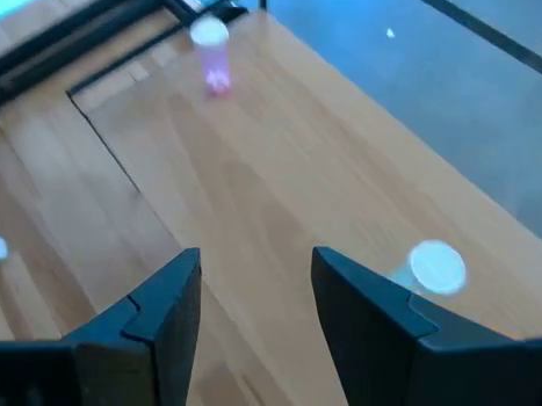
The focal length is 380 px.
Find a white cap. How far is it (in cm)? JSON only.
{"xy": [434, 260], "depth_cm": 19.0}
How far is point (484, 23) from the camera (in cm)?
157.3
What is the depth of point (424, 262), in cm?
19.0
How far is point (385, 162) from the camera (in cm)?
27.9
